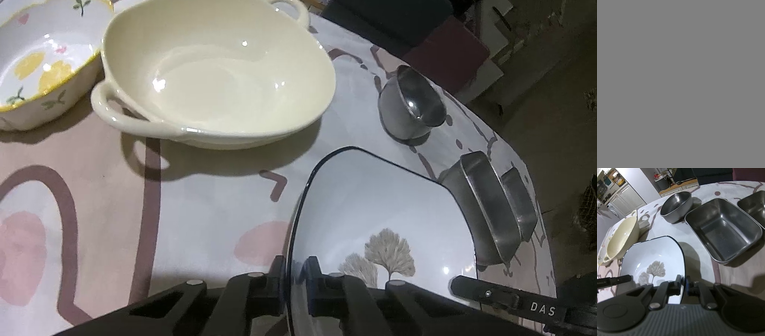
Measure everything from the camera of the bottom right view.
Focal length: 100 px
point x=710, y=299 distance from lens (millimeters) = 62
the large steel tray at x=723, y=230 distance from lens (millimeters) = 220
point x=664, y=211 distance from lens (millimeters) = 298
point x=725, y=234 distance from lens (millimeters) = 213
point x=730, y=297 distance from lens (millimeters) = 60
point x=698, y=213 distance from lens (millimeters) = 237
